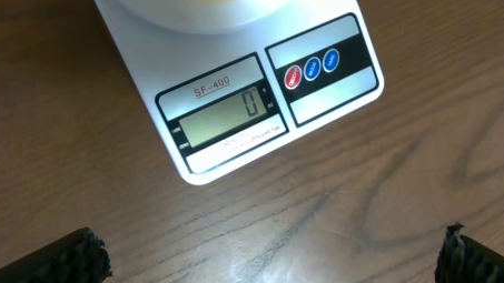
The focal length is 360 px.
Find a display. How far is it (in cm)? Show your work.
Location: (240, 109)
Opposite edges: (184, 134), (260, 99)
Span in pixels = √((260 - 184)² + (134 - 99)²) = 84 px
Physical span ≈ 5.1 cm
Depth = focal length · physical span / span in pixels = 360 · 5.1 / 84 = 21.9 cm
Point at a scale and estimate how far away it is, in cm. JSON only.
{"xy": [253, 66], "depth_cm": 22.4}
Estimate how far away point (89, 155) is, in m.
0.220
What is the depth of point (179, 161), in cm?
21.6
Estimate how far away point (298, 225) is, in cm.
25.1
